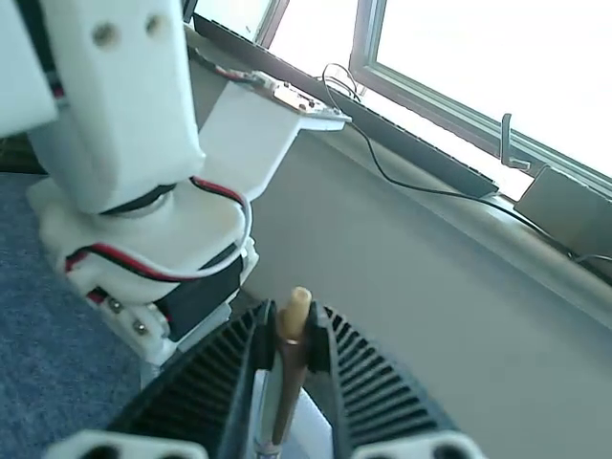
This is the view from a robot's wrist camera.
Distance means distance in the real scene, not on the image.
* **range the point at (x=379, y=330) to the point at (x=137, y=24):** 45 centimetres
* **closer: the point at (x=198, y=268) or the point at (x=359, y=259):** the point at (x=198, y=268)
* **the point at (x=137, y=24) observed depth:** 9 centimetres
* **estimated depth of the point at (x=100, y=156):** 10 centimetres
* **the point at (x=379, y=330) z-depth:** 50 centimetres
